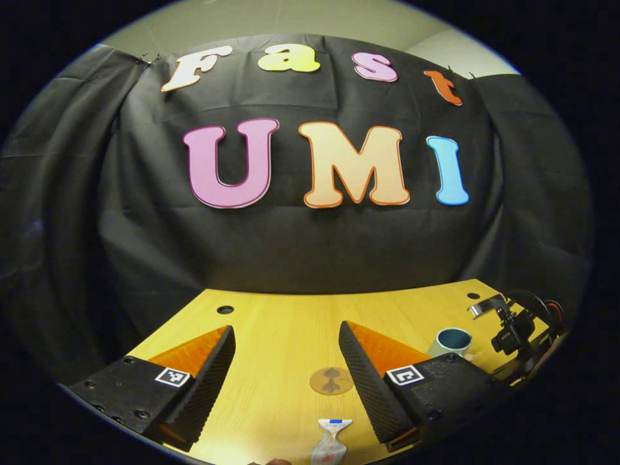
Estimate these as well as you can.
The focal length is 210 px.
1. I need the actual distance from the table at pixel 281,323 to the coaster at pixel 331,380, not the on-screen one. In cm, please.
I get 24.1cm.
2. How far does the surface at 389,256 lie from the point of view of this shot (cm)?
Estimated at 66.7cm.
3. What's the camera's distance to the table at pixel 281,323 (cm)?
Its depth is about 49.4cm.
4. Quick one: the coaster at pixel 331,380 or the black cloth wall at pixel 288,245, which is farther out from the camera?
The black cloth wall is further.
5. Would you say the surface at 203,354 is behind the surface at 414,185, depth-wise, from the camera's view? Return a boolean.
false
